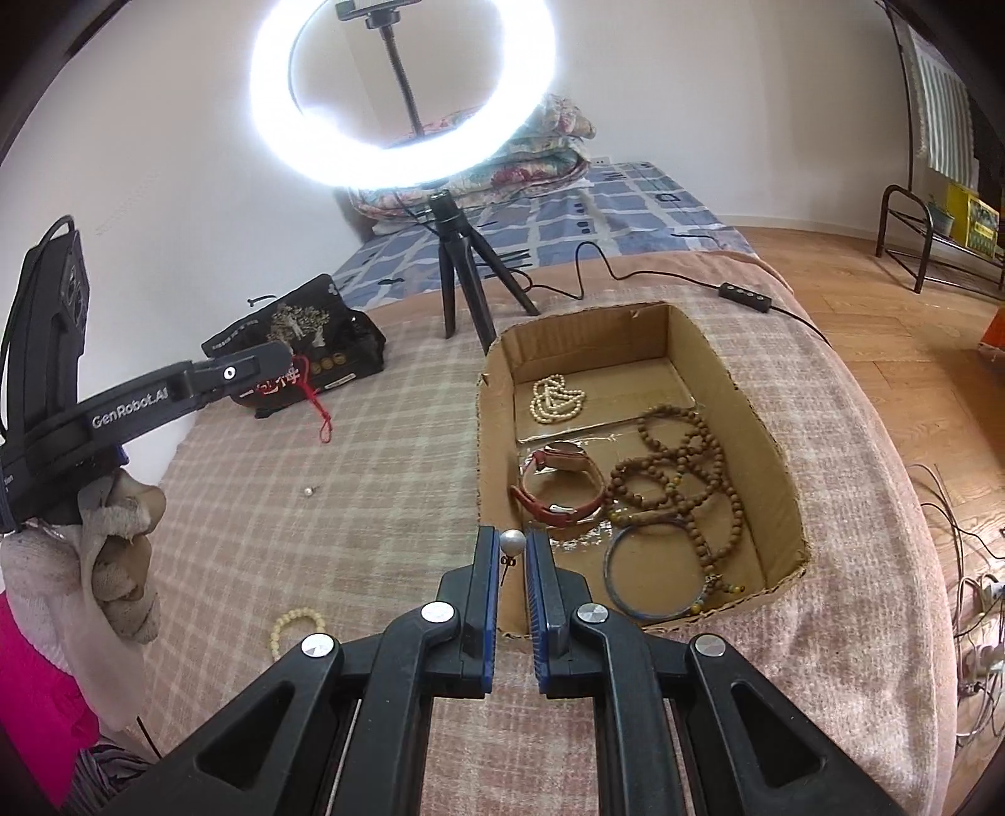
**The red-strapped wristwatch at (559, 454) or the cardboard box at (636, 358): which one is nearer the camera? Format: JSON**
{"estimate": "red-strapped wristwatch"}

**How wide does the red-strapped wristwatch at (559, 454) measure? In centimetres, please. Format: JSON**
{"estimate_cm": 5.9}

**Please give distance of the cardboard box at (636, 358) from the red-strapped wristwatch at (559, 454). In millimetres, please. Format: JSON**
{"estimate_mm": 143}

